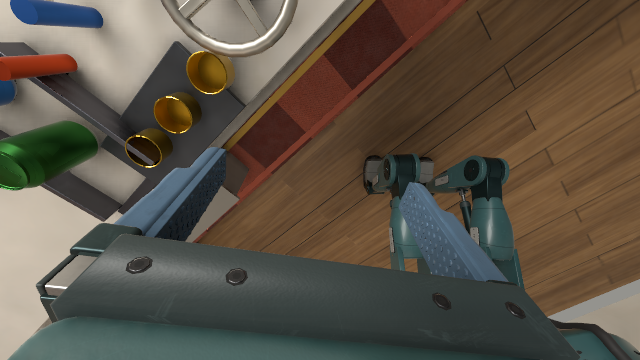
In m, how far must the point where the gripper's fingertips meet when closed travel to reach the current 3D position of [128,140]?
0.353

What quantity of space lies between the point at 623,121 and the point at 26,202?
2162mm

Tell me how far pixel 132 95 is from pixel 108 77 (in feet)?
0.118

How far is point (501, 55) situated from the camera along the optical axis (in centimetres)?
104.1

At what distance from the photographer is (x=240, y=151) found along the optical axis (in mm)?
1208

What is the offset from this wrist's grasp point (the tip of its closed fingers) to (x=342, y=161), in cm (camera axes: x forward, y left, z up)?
(111.2, -11.6, 9.5)

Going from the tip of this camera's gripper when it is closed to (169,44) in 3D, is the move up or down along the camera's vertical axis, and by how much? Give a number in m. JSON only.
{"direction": "up", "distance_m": 0.188}

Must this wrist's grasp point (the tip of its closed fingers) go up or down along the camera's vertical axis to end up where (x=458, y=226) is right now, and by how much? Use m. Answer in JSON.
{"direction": "down", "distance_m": 0.022}

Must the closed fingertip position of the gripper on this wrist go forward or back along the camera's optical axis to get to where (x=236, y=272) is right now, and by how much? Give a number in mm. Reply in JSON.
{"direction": "back", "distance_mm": 96}

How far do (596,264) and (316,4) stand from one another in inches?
96.58

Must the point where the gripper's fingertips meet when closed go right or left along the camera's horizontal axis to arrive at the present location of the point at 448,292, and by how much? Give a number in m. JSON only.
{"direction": "right", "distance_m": 0.035}

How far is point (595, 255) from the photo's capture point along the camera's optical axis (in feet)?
5.377

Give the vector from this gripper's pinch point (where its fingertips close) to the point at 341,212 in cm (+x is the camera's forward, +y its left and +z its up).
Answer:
(127.0, -12.4, -18.6)

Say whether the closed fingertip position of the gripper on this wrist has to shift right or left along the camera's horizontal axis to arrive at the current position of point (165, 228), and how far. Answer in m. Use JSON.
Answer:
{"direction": "left", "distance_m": 0.051}

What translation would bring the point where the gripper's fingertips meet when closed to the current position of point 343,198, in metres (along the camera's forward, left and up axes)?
(1.223, -0.131, -0.103)

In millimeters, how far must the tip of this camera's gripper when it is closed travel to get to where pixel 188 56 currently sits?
310

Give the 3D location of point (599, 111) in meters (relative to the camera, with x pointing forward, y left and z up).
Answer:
(1.166, -1.314, 0.322)

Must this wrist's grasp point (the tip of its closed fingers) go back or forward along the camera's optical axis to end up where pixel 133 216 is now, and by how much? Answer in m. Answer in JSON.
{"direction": "back", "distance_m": 0.071}

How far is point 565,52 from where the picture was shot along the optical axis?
40.95 inches

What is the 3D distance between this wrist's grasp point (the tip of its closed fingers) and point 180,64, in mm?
316
